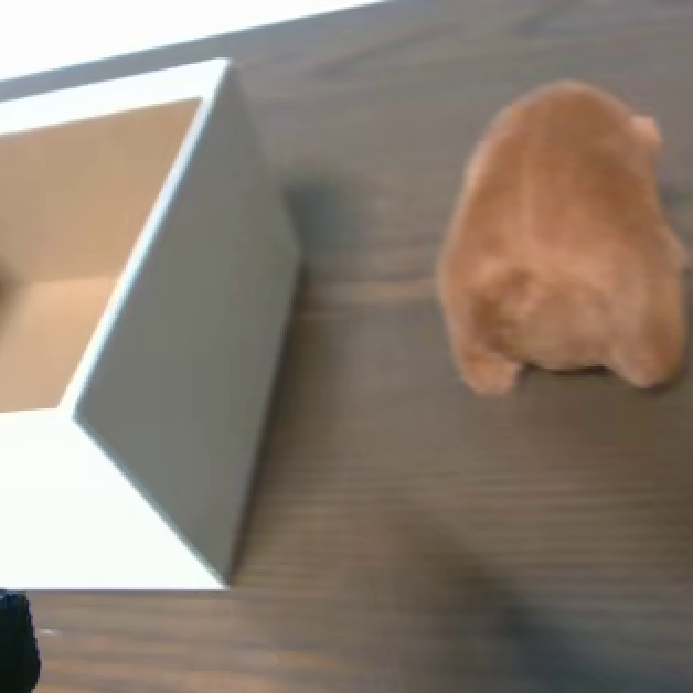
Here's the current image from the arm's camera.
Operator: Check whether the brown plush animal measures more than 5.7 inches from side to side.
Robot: Nope.
